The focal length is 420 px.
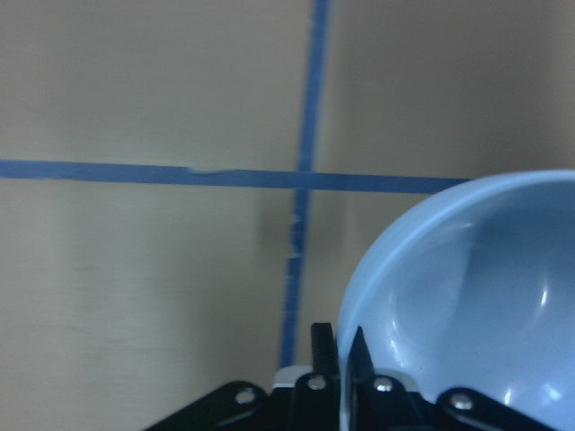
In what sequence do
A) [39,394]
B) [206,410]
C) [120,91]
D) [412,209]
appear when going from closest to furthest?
[206,410] < [412,209] < [120,91] < [39,394]

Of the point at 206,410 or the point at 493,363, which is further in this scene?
the point at 493,363

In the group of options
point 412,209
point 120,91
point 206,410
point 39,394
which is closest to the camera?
point 206,410

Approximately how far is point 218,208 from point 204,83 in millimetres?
63

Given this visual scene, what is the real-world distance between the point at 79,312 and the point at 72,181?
68 mm

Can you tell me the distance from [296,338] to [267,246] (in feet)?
0.19

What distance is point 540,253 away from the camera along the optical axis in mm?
186

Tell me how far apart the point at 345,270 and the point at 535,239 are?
9.5 centimetres

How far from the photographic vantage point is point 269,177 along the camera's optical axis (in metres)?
0.22

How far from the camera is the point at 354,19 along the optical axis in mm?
211

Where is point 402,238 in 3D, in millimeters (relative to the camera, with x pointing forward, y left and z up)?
(162, -44, -8)

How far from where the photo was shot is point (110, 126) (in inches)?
7.89

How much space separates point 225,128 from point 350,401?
13.9 centimetres

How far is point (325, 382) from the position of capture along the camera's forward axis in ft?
0.39

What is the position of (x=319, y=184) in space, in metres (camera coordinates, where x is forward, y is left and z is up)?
(0.224, -0.016, 0.018)

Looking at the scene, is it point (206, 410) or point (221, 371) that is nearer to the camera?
point (206, 410)

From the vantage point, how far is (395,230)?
0.555 ft

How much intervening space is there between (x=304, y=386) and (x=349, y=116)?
5.83 inches

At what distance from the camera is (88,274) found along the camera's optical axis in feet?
0.70

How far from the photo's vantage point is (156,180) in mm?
209

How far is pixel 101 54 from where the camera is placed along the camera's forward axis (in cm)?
19.3

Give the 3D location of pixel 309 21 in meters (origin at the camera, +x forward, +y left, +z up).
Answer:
(0.207, -0.010, 0.098)

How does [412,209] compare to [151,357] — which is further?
[151,357]
